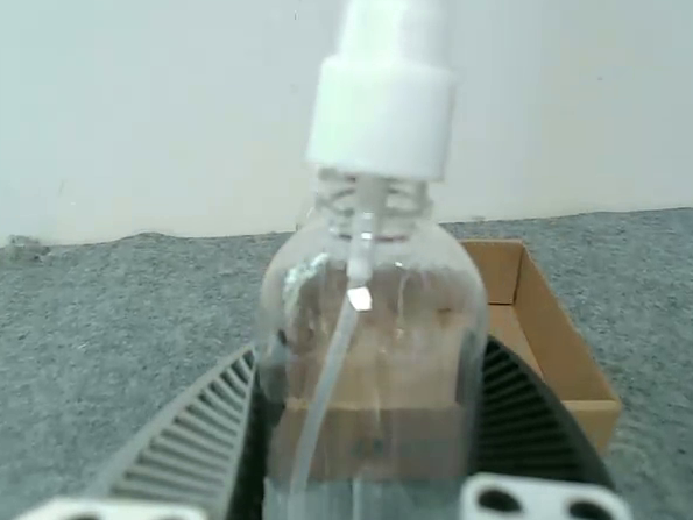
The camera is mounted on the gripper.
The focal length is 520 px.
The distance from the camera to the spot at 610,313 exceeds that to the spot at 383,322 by 33.6 cm.
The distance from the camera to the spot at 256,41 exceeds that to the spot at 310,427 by 40.0 cm.
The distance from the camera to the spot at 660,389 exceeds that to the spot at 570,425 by 26.4 cm.
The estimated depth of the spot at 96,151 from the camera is 55.3 cm.
